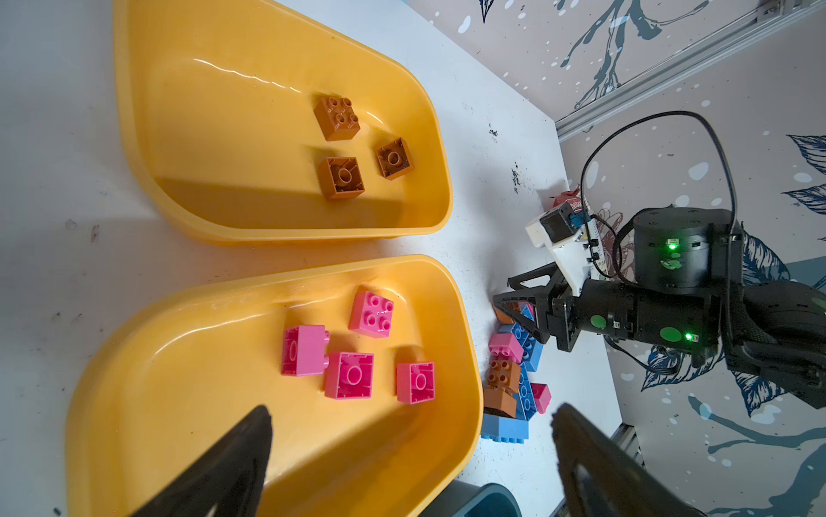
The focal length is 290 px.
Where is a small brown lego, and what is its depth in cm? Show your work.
Location: (337, 117)
Opposite edges: (319, 126), (353, 111)
Apparent span = √((353 - 319)² + (126 - 111)²) = 37 px
Real span ≈ 3.6 cm
Distance = focal length × real span / apparent span = 290 × 3.6 / 37 = 28.2 cm
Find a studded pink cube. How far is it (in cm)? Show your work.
Location: (371, 318)
Opposite edges: (352, 310), (391, 319)
Apparent span = √((391 - 352)² + (319 - 310)²) = 40 px
Real span ≈ 3.6 cm
Distance = focal length × real span / apparent span = 290 × 3.6 / 40 = 26.1 cm
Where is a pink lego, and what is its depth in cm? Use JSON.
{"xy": [414, 374], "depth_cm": 27.7}
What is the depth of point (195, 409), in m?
0.18
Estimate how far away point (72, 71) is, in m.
0.18
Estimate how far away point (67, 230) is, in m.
0.16
